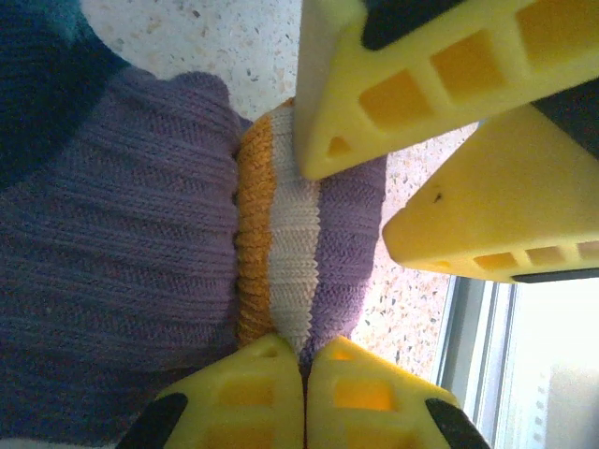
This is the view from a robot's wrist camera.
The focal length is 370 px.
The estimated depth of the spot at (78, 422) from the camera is 71 mm.
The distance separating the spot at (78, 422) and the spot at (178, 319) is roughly 26 mm.
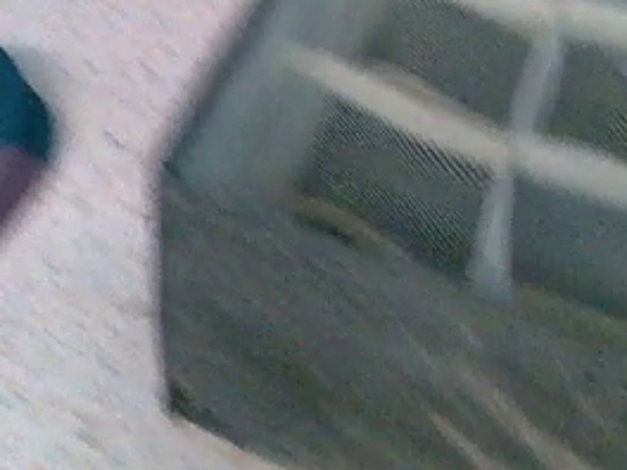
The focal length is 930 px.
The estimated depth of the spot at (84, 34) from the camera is 374 mm.
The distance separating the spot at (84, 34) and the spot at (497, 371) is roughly 249 mm.
